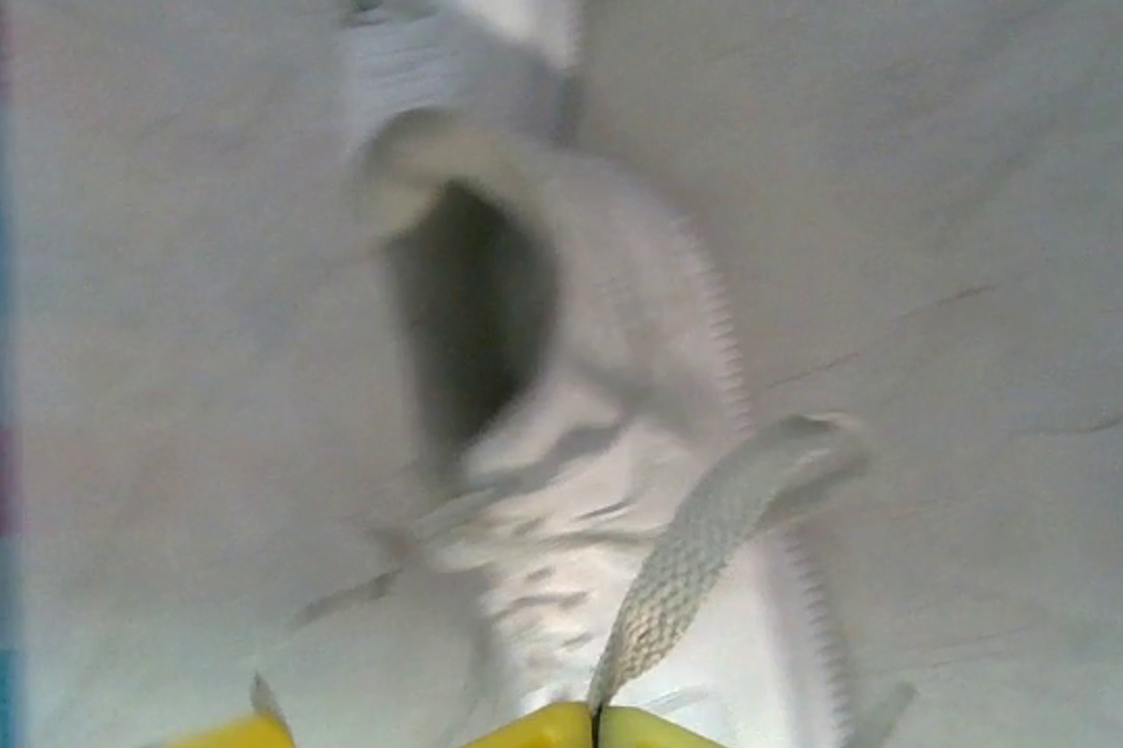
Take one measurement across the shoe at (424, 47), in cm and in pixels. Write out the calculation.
Physical size ≈ 9.2 cm
Endpoints: (340, 47), (580, 47)
Size in pixels = 580 − 340 = 240 px
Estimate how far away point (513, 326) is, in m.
0.288
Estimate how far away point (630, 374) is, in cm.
22.5
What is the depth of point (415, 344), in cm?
25.1
